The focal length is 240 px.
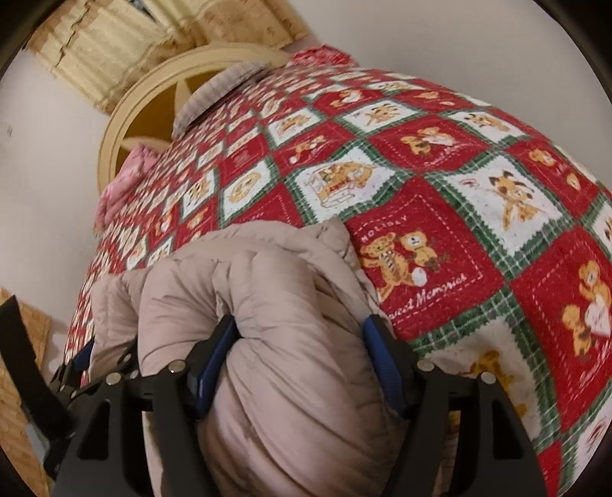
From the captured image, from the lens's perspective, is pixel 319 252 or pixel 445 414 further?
pixel 319 252

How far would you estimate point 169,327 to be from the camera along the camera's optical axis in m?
0.105

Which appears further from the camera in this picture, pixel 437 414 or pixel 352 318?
pixel 352 318

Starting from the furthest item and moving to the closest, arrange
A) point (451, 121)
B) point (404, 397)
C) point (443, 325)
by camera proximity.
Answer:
point (451, 121) > point (443, 325) > point (404, 397)

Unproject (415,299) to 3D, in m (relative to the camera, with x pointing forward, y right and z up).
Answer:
(0.111, 0.060, -0.021)

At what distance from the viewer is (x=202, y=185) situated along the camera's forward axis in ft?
1.167

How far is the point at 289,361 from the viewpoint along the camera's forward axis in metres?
0.073

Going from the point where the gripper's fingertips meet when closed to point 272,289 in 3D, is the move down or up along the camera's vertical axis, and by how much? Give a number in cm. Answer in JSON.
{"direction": "up", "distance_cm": 2.5}

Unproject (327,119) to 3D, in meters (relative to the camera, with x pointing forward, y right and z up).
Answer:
(0.270, 0.037, 0.187)

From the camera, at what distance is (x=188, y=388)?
6.6 cm

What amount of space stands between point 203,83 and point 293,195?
149.6 centimetres

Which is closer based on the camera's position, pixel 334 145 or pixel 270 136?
pixel 334 145

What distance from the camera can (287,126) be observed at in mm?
311

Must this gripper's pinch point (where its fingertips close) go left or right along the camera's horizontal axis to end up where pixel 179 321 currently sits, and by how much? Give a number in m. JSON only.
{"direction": "left", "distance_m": 0.064}

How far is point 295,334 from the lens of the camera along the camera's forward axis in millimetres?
79

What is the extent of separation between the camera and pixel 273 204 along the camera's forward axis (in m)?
0.222

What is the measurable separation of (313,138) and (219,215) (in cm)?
14.9

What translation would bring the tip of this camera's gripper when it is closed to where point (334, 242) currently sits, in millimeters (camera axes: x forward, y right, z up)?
(14, 20, 48)

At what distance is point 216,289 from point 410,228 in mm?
120

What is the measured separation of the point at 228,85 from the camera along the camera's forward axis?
88.7 centimetres

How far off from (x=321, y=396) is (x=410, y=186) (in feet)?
0.449

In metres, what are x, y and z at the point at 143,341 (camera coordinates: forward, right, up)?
(0.102, -0.086, -0.044)

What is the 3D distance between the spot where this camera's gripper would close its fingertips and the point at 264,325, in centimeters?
4.6

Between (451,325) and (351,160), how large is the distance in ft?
0.539

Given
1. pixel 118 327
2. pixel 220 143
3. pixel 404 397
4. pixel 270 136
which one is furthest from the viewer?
pixel 220 143

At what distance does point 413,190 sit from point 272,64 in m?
1.480

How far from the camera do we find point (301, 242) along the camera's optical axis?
138mm
